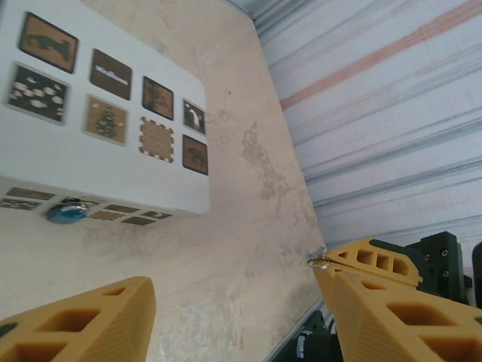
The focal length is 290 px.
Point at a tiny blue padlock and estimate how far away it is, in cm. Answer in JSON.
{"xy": [61, 214], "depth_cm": 24.8}
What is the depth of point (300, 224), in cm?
65.2
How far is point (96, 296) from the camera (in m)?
0.08
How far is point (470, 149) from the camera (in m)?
0.60
